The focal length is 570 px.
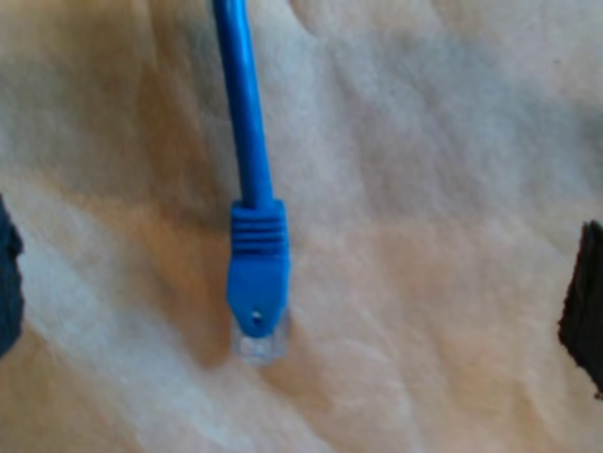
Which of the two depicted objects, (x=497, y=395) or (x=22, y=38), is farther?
(x=497, y=395)

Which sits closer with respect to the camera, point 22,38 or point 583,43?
point 22,38

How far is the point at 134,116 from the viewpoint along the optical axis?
121mm

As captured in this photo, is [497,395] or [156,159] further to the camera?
[497,395]

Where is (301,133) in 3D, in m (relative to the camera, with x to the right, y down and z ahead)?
(-0.001, -0.021, 0.130)

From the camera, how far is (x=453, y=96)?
14.3cm

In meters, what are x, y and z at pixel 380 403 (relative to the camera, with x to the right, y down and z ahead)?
(0.019, 0.048, 0.153)

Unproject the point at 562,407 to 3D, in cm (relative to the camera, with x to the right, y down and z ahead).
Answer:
(7.5, 5.4, 17.1)

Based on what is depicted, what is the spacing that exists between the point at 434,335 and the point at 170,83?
0.307 feet

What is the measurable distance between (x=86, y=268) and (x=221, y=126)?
0.04m

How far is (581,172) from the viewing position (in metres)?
0.15

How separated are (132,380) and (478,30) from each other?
4.56 inches

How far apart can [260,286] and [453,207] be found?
0.06 meters

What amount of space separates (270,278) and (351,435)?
5.9 centimetres

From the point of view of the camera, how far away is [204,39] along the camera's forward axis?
12.0cm

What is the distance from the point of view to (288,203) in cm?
13.4

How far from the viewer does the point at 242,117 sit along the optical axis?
11.1 centimetres

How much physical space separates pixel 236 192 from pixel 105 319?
4.0 centimetres

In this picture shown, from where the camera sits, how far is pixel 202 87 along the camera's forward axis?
12.2 cm

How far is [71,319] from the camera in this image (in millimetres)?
125

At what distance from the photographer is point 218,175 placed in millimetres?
127
